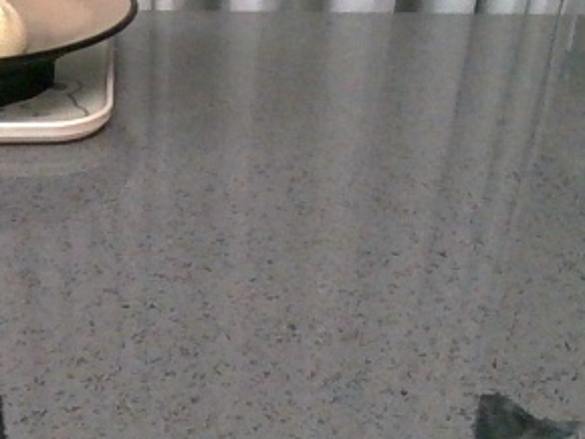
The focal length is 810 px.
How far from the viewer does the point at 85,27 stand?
1.692 feet

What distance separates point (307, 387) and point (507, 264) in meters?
0.130

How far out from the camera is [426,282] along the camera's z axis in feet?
1.147

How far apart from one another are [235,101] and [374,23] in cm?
23.9

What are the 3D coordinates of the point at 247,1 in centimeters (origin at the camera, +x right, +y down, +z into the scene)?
(-4.2, -19.7, 73.1)

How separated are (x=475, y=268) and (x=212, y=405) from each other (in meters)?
0.148

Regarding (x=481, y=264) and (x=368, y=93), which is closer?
(x=481, y=264)

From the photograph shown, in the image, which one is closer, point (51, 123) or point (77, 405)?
point (77, 405)

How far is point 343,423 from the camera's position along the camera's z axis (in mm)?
266

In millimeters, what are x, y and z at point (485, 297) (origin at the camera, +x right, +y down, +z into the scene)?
(77, 32, 345)

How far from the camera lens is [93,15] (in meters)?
0.526

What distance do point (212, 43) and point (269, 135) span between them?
0.186 metres

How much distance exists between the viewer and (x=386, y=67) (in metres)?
0.610

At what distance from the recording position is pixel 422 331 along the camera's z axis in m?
0.318

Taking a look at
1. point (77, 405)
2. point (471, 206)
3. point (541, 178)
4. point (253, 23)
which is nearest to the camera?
point (77, 405)

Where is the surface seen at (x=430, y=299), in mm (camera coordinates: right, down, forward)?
(55, 32, 339)

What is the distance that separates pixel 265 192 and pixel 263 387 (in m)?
0.152

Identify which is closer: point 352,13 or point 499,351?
point 499,351

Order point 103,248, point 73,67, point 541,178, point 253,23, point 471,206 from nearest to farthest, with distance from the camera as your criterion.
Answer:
point 103,248
point 471,206
point 541,178
point 73,67
point 253,23

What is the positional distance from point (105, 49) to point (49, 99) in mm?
98

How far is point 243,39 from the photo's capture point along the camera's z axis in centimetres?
64.8

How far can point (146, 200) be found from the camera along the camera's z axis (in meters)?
0.392

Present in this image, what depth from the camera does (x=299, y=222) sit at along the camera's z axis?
1.268 feet
